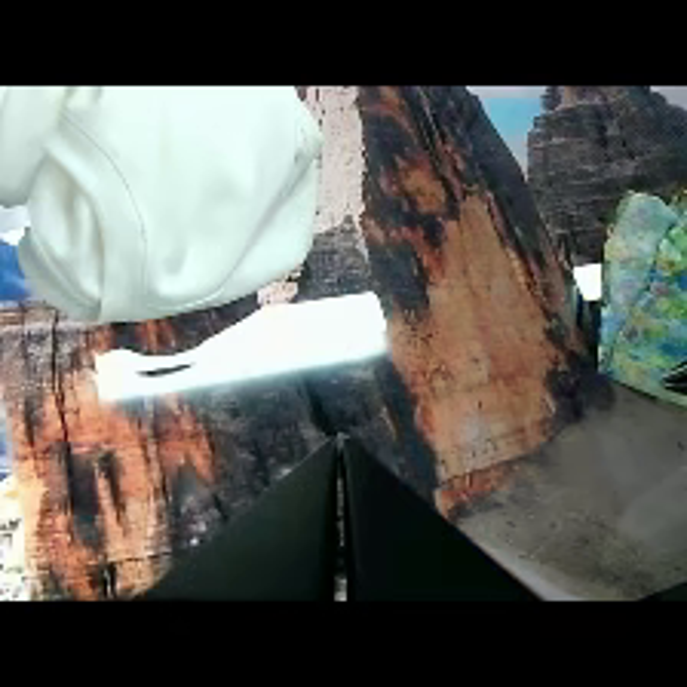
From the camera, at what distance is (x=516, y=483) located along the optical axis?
1.823 feet

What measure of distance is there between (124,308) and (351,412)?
175mm

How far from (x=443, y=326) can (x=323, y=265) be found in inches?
4.23

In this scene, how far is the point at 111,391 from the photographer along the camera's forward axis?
0.491 m

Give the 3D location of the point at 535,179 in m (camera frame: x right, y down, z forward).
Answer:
(0.198, -0.162, 0.679)

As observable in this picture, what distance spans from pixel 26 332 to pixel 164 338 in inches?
3.55

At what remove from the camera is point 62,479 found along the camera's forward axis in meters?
0.461

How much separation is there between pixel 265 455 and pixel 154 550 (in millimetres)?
96

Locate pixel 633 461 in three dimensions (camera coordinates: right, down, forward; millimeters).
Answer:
(253, 86, 594)

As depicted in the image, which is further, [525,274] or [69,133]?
[525,274]

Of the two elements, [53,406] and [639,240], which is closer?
[53,406]

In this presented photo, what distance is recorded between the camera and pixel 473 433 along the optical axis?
56.1 centimetres

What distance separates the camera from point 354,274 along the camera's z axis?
582mm

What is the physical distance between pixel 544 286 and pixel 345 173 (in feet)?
0.645

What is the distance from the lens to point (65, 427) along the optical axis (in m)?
0.474

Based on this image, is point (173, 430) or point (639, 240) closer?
point (173, 430)

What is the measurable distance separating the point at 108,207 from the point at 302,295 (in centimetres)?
15.8

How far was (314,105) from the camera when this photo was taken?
633 mm

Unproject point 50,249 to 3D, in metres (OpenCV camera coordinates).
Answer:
(-0.172, -0.067, 0.471)

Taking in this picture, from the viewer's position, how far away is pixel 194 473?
48.4 centimetres

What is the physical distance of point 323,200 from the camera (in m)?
0.599
